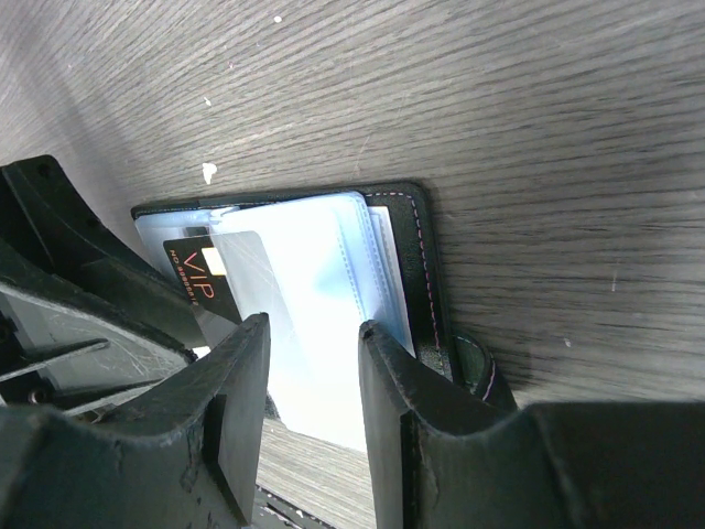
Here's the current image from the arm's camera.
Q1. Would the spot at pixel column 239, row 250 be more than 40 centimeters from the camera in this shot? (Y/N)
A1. N.

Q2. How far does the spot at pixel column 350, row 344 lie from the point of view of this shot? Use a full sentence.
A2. Looking through the camera, the spot at pixel column 350, row 344 is about 15.6 centimeters away.

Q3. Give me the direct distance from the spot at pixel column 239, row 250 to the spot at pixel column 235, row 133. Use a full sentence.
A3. The distance from the spot at pixel column 239, row 250 to the spot at pixel column 235, row 133 is 4.0 centimeters.

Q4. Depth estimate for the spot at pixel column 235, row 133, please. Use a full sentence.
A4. Relative to the camera, the spot at pixel column 235, row 133 sits at a depth of 15.6 centimeters.

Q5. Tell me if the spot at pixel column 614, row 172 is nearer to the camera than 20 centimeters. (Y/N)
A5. Y.

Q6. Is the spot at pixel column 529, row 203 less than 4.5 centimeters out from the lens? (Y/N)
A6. N.

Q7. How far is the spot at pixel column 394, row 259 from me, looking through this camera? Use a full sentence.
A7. The estimated depth of the spot at pixel column 394, row 259 from the camera is 13.0 centimeters.

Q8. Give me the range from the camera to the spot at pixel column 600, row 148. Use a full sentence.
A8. The image puts the spot at pixel column 600, row 148 at a depth of 9.3 centimeters.

